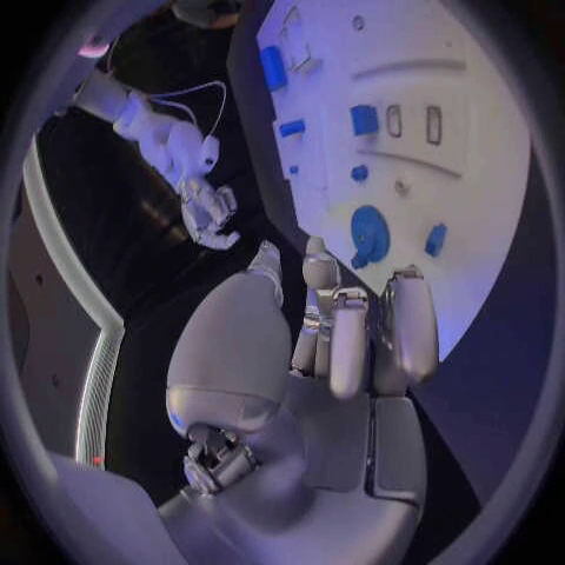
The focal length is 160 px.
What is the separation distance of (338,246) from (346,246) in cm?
2.5

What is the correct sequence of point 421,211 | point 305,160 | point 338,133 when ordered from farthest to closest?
point 305,160 > point 338,133 > point 421,211

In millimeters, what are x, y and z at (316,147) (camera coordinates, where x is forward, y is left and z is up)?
(208, -48, 164)

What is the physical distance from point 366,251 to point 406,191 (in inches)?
3.21

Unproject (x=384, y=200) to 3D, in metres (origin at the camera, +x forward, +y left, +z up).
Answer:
(0.152, -0.113, 0.075)

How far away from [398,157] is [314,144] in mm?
138

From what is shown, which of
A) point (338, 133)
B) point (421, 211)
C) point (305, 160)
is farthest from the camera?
point (305, 160)

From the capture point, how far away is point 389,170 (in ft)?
0.418

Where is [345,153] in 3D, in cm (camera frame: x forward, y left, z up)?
(16.9, -7.7, 13.1)

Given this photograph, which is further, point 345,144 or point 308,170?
point 308,170

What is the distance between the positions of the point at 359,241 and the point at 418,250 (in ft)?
0.262

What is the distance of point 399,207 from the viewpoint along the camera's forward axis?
136mm

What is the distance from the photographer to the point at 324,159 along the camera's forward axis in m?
0.210

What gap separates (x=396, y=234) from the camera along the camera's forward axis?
155 mm

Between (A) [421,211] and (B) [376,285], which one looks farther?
(B) [376,285]

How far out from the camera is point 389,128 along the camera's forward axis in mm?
99

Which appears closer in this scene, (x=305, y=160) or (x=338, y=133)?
(x=338, y=133)

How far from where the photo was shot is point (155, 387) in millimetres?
707

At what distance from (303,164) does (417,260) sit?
0.739 ft

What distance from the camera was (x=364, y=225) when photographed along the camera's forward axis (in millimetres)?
186

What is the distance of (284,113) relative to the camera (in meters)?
0.235

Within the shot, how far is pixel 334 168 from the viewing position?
0.664 ft

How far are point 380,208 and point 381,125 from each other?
0.078 meters
